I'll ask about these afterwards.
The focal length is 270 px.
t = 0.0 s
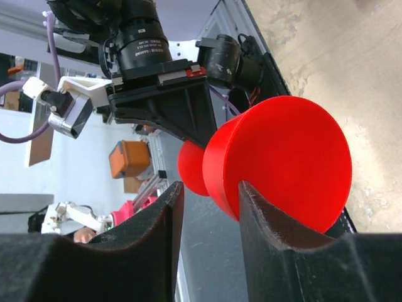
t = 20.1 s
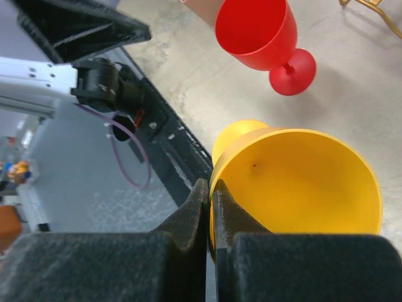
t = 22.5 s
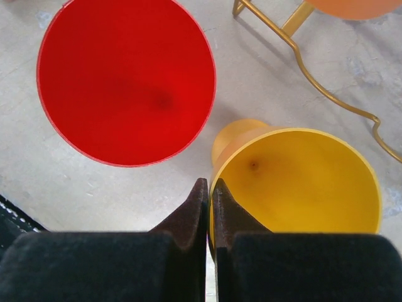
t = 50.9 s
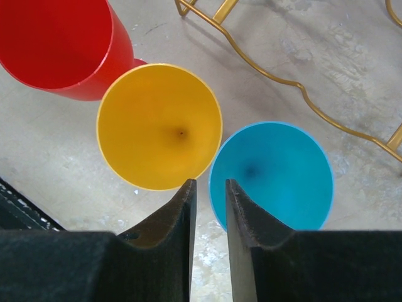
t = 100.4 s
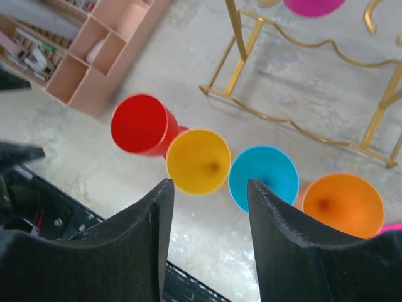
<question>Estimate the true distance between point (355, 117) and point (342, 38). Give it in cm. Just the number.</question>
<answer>14.5</answer>
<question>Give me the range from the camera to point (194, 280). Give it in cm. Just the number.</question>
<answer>47.9</answer>
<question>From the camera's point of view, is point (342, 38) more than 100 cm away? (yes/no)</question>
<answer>no</answer>
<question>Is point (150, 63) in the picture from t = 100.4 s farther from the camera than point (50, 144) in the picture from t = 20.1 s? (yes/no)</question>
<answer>no</answer>
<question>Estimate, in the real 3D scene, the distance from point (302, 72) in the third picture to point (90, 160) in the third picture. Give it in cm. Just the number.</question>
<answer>24.2</answer>
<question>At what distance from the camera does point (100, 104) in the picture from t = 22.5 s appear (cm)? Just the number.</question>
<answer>16.6</answer>
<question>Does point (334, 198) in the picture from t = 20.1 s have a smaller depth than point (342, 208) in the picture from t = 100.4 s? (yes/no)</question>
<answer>yes</answer>
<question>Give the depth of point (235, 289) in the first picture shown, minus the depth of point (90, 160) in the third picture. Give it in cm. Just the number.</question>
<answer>26.9</answer>
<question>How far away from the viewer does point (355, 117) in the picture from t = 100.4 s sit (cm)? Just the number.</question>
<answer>44.8</answer>
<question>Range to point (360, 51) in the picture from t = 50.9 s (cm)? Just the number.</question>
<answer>32.4</answer>
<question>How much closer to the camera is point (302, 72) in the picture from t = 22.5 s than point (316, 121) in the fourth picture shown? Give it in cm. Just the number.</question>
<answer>5.8</answer>
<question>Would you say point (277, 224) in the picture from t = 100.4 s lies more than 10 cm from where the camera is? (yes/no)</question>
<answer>no</answer>
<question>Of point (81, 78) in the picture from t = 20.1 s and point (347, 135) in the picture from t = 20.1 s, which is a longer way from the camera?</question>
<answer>point (81, 78) in the picture from t = 20.1 s</answer>
